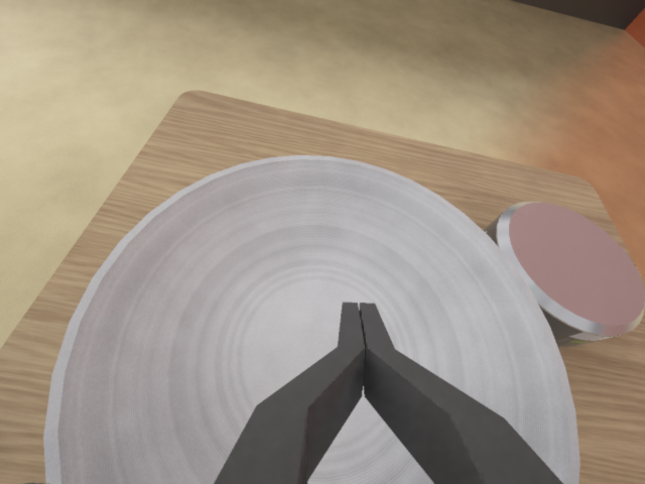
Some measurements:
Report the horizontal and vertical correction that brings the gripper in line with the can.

Right by 11.8 cm, then up by 0.5 cm.

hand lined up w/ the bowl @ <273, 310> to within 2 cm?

No.

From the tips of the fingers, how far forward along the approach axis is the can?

5.0 cm.

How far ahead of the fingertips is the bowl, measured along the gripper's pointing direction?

3.2 cm.

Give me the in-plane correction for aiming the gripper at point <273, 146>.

Left by 5.6 cm, then up by 7.4 cm.

